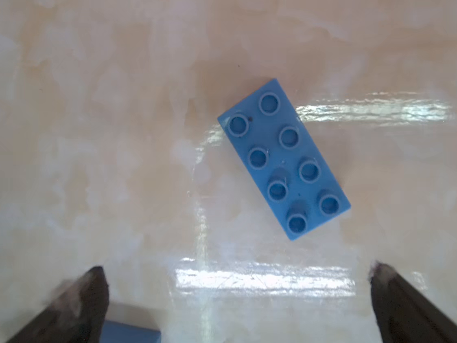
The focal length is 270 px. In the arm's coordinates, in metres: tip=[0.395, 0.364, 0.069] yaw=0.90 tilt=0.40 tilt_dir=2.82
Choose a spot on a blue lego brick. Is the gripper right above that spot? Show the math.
Blue lego brick: pixel (265, 130)
Going straight down, the gripper lands at: (248, 222)
Offset right in the picture ≈ 0.008 m
Offset up in the picture ≈ 0.049 m
Picture right, in the arm's axes = (cos(yaw), sin(yaw)) = (cos(0.90), sin(0.90)) = (0.622, 0.783)
Picture up, in the arm's axes = (-sin(yaw), cos(yaw)) = (-0.783, 0.622)
Move = offset right × picture right + offset up × picture up = 0.008 × (0.622, 0.783) + 0.049 × (-0.783, 0.622) = (-0.033, 0.037) m
Goal = tip + move = (0.395, 0.364) + (-0.033, 0.037) = (0.362, 0.401) m
Length of the move = √((-0.033)² + 0.037²) = 0.050 m
Lined up (within 0.02 m)? 0.050 ≥ 0.02, so no
